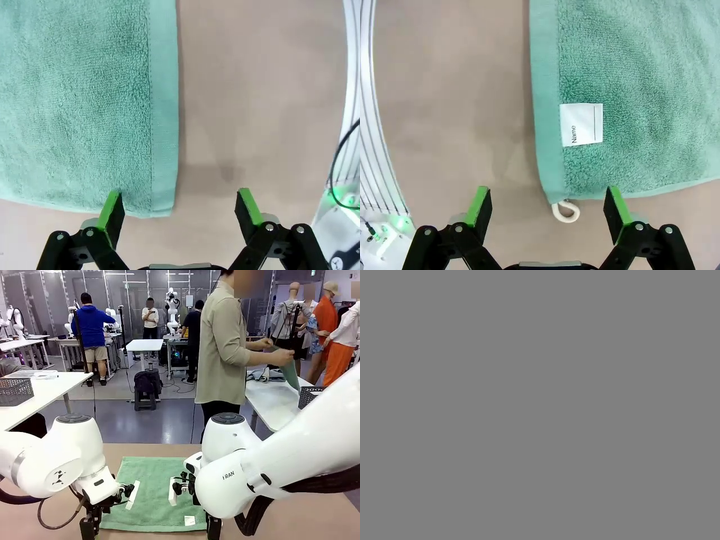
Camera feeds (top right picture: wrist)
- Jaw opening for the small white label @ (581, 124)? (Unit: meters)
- 0.032 m
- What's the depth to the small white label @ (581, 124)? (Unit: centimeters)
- 14.9 cm
